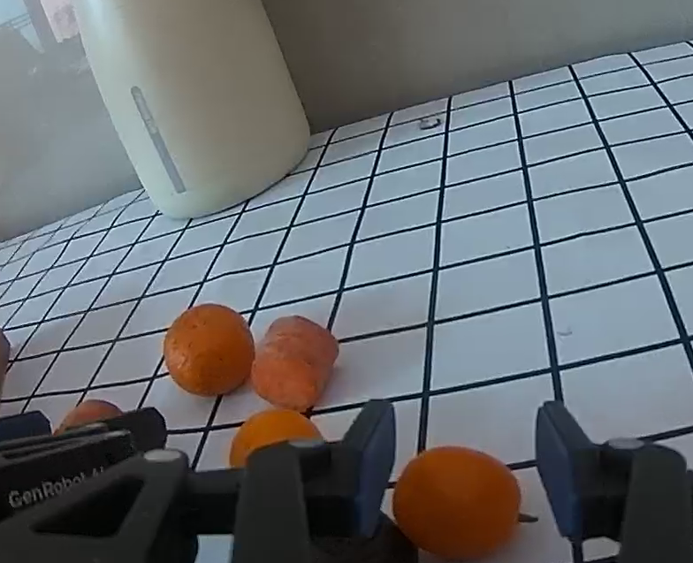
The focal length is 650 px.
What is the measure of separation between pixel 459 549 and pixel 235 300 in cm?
20.7

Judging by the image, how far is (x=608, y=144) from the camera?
1.085 feet

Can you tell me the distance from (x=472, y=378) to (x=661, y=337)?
68mm

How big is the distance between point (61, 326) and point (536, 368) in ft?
1.01

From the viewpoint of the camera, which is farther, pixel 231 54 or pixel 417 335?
pixel 231 54

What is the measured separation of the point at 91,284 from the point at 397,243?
232mm

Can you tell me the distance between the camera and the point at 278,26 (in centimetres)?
48.7

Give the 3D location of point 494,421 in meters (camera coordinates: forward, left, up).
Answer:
(0.208, -0.047, -0.046)

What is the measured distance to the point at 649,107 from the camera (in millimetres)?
348

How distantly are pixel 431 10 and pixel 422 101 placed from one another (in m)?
0.07

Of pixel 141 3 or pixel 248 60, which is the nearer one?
pixel 141 3

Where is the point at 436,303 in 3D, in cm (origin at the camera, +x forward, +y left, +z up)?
(27.3, -3.7, -0.9)

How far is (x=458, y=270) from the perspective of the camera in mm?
287

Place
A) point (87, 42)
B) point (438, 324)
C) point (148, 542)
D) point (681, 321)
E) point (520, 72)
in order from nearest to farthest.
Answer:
point (148, 542) → point (681, 321) → point (438, 324) → point (87, 42) → point (520, 72)

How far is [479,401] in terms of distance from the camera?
0.713 ft

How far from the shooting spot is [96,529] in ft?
0.27

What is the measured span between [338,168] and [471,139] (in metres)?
0.09

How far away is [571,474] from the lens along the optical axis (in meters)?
0.09

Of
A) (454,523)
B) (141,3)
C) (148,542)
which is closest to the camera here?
(148,542)

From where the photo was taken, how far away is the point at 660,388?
189 mm

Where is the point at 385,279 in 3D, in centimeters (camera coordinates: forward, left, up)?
(30.4, -1.8, 0.1)

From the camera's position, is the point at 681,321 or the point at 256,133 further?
the point at 256,133

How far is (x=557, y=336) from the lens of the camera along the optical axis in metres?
0.23
